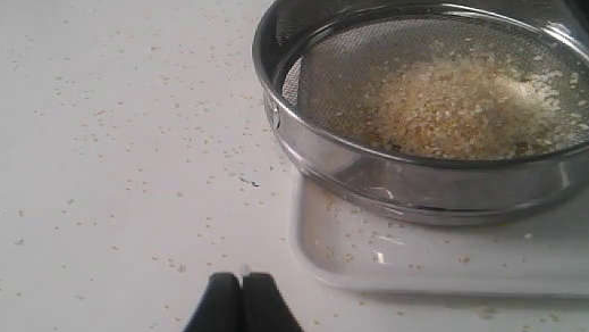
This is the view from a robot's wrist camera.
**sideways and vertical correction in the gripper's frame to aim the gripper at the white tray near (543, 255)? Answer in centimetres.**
Right by 14.3 centimetres, down by 6.0 centimetres

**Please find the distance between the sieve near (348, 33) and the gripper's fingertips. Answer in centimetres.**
Around 30.4 centimetres

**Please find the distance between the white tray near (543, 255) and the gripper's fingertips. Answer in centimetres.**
Around 20.3 centimetres

